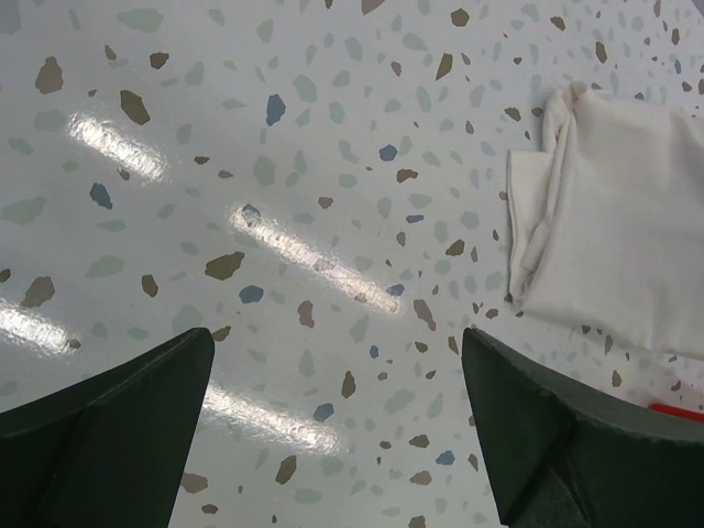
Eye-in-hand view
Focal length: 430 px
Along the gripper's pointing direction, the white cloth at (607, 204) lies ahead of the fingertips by 24.2cm.
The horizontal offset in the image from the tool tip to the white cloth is 25.4cm to the right.
